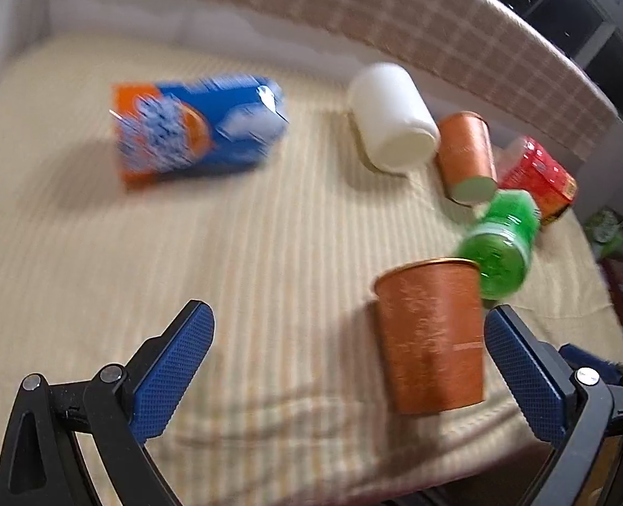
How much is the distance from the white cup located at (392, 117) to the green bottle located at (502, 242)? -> They're about 13.9 centimeters apart.
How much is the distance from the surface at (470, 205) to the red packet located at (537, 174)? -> They're about 9.5 centimeters apart.
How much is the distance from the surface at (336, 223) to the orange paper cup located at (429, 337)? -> They're about 11.9 centimeters apart.
